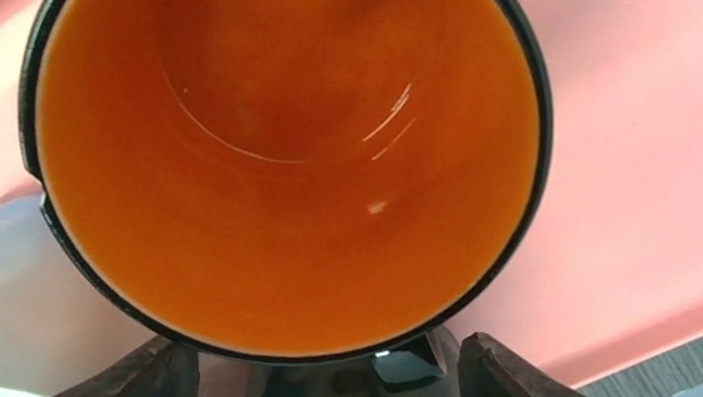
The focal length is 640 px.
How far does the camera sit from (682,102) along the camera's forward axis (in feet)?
0.67

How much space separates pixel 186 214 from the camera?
0.495 feet

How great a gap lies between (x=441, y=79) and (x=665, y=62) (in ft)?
0.27

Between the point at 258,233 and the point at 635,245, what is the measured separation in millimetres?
143

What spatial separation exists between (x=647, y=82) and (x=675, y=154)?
0.03 m

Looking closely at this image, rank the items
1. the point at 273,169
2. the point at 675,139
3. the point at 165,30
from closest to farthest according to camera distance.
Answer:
the point at 165,30, the point at 273,169, the point at 675,139

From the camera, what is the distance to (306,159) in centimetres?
19.0

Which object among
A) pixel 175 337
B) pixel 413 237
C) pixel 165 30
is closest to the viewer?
pixel 175 337

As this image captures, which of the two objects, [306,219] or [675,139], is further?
[675,139]

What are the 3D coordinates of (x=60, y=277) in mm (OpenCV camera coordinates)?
(-77, 21, 167)

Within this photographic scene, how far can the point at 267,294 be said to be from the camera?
14.0 centimetres

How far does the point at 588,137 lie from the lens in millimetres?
207

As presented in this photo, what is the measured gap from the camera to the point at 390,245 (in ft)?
0.48

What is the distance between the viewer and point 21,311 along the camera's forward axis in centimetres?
14.9

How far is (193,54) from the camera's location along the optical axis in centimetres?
17.4

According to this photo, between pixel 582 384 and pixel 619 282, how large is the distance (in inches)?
1.75

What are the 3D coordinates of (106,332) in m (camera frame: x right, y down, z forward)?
(-0.061, 0.034, 0.156)

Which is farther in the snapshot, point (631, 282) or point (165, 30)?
point (631, 282)

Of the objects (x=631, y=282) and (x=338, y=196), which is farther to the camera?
(x=631, y=282)

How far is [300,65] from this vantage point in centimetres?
17.9

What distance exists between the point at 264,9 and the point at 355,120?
3.8 cm

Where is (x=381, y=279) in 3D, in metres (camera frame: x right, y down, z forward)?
(0.007, 0.018, 0.139)

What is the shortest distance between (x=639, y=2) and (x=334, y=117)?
0.09 m
